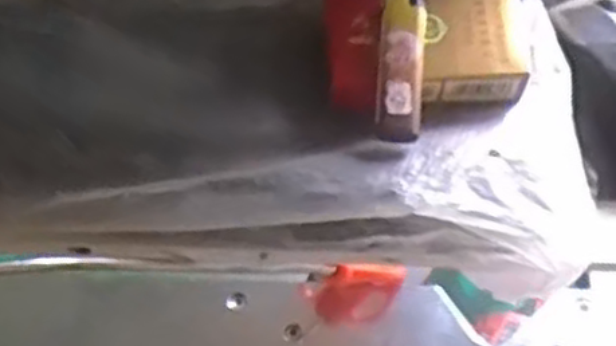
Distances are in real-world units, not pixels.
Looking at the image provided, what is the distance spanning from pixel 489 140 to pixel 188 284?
218mm

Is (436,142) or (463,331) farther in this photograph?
(463,331)

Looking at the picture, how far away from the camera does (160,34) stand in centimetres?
47.8

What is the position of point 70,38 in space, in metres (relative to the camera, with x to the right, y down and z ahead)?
(-0.119, -0.068, 0.460)

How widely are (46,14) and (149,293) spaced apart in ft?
0.621

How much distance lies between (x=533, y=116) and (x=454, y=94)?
39 millimetres

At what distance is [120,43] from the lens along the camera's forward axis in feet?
1.529

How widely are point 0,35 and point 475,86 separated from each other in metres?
0.232

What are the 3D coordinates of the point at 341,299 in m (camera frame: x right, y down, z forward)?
(0.022, 0.083, 0.612)

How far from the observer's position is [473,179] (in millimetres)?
428

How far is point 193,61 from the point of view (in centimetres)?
46.8

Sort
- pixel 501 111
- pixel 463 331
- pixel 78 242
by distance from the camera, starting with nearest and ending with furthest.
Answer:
pixel 78 242
pixel 501 111
pixel 463 331

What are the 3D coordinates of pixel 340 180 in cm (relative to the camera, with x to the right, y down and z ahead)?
(1.4, 0.3, 41.6)

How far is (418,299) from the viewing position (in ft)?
1.974

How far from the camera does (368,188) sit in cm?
41.4

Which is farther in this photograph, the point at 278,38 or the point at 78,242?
the point at 278,38

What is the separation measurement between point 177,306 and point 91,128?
166mm

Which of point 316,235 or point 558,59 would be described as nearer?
point 316,235

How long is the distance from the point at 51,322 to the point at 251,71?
0.732 ft

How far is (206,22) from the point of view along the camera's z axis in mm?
492

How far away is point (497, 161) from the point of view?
1.436 feet

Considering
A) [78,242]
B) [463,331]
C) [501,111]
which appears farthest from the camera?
[463,331]

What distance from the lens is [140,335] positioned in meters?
0.563
